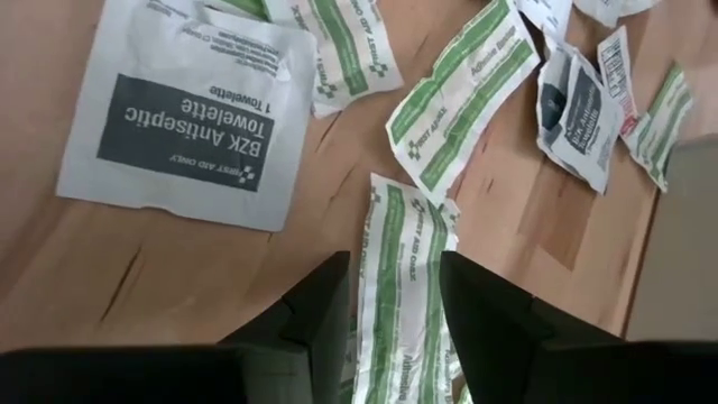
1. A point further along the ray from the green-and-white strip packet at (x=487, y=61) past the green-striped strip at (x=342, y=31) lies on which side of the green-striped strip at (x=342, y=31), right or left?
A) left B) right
A
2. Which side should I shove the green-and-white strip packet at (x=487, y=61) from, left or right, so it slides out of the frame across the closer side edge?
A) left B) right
A
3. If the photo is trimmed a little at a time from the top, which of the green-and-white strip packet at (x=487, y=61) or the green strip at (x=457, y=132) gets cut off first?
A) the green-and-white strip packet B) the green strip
A
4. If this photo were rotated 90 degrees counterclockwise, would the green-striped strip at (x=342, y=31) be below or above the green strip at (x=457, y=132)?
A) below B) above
A
